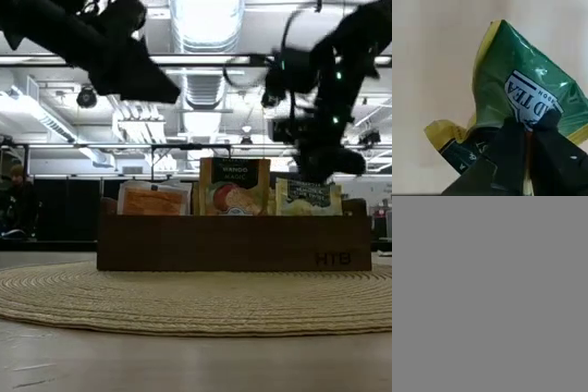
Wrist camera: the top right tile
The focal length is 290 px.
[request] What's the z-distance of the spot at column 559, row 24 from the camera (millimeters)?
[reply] 203 mm
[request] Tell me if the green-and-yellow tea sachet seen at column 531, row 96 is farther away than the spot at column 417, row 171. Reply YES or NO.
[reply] NO
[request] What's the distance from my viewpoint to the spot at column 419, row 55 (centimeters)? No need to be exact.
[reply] 17 cm
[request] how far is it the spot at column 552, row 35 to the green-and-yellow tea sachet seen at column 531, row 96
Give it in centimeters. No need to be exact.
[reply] 12 cm
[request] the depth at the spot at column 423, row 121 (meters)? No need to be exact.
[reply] 0.18 m
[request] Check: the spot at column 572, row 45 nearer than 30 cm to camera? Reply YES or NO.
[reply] YES
